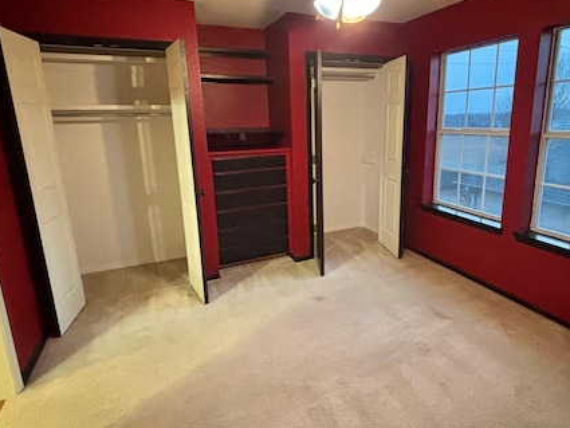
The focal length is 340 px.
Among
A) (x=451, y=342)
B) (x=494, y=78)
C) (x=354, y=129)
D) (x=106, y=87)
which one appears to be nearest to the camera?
(x=451, y=342)

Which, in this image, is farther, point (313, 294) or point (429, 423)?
point (313, 294)

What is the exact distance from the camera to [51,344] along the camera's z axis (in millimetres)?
2541

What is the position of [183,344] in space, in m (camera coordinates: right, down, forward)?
(-0.67, 0.87, 2.43)

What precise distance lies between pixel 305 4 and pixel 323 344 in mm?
2615

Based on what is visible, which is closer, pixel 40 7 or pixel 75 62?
pixel 40 7

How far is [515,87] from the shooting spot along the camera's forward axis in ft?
7.75

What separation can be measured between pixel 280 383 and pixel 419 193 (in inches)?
93.0

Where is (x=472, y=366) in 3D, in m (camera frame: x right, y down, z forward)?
(1.13, 0.91, 2.00)

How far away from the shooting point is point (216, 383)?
207cm

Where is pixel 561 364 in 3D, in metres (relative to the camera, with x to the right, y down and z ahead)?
(1.66, 0.89, 1.95)

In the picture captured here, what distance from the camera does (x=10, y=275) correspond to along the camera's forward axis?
218cm

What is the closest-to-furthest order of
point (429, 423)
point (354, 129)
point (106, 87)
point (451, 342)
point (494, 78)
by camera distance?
point (429, 423) → point (451, 342) → point (494, 78) → point (106, 87) → point (354, 129)

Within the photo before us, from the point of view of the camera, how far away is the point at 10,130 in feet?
7.34

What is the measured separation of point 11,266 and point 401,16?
12.0ft

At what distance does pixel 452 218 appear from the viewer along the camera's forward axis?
3.09 m

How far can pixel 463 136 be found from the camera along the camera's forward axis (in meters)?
3.00

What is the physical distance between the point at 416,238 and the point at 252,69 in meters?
2.51

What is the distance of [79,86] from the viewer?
3.18 m

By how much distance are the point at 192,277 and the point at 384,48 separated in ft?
9.61

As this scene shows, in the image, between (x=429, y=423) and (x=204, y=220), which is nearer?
(x=429, y=423)

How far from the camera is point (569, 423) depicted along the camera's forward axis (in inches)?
62.9

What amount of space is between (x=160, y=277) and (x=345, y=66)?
9.75 feet
